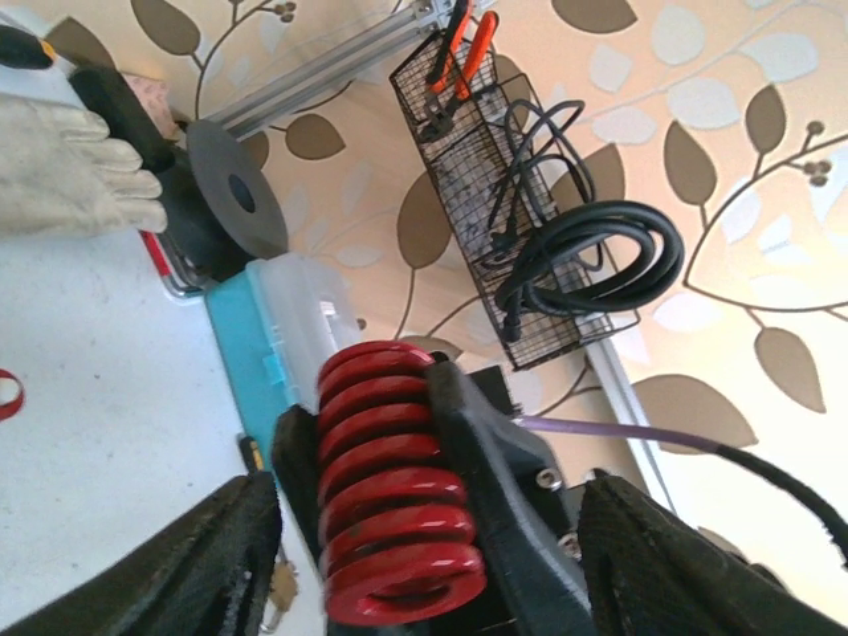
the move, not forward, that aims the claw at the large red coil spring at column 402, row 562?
0.2 inches left and 0.0 inches down
